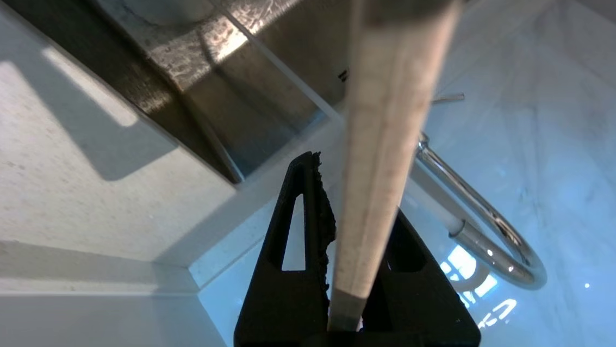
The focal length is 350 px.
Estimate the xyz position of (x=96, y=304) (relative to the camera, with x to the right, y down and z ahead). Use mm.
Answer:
(-222, 137, 358)

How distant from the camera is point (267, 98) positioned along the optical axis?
1.820 ft

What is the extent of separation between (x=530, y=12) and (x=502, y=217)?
0.410 m

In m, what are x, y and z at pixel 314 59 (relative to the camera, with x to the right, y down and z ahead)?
(0.010, -0.184, 0.563)

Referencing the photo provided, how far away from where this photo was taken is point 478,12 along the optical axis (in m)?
0.574

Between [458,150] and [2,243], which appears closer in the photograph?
[2,243]

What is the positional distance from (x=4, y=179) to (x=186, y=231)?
0.255 m

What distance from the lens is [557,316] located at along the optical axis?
19.13 inches

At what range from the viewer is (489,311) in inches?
19.69

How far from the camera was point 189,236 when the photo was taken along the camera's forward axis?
50.4cm

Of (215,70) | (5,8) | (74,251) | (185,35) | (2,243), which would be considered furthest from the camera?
(215,70)

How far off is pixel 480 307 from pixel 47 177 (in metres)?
0.544

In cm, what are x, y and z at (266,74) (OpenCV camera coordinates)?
(-6.7, -16.1, 56.7)

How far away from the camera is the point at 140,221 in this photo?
397 millimetres

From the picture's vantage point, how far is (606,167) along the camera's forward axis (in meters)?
0.539

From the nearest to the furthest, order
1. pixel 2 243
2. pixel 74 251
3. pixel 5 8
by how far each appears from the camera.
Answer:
pixel 5 8 → pixel 2 243 → pixel 74 251

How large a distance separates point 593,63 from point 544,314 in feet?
1.385

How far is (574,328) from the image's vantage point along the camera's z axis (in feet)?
1.568

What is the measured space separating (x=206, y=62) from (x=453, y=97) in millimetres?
415

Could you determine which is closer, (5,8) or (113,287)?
(5,8)

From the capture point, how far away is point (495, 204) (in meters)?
0.545

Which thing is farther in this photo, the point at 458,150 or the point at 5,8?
the point at 458,150

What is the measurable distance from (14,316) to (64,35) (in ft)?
0.738
